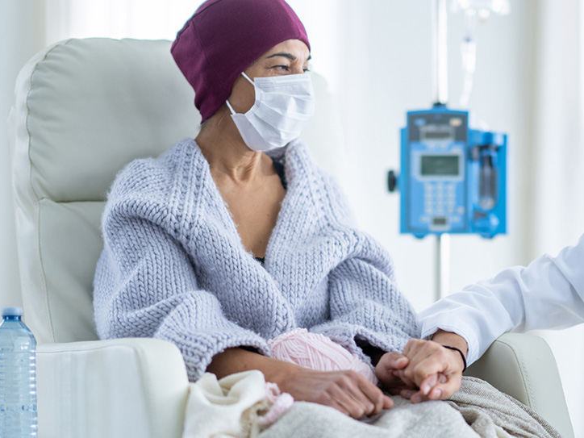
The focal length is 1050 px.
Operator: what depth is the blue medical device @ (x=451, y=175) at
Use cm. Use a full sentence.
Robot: From the viewpoint of this photo, the blue medical device @ (x=451, y=175) is 208.2 cm away.
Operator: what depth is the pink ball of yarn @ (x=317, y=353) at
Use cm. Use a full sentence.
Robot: From the viewpoint of this photo, the pink ball of yarn @ (x=317, y=353) is 137.0 cm away.
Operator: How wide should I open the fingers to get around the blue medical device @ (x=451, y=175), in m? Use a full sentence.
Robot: In reality, the blue medical device @ (x=451, y=175) is 0.240 m wide.
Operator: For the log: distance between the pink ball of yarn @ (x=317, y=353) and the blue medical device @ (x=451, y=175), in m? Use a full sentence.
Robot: The pink ball of yarn @ (x=317, y=353) and the blue medical device @ (x=451, y=175) sit about 0.783 m from each other.
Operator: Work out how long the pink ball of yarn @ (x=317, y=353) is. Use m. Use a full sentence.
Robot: The true length of the pink ball of yarn @ (x=317, y=353), not its pixel size, is 0.144 m.
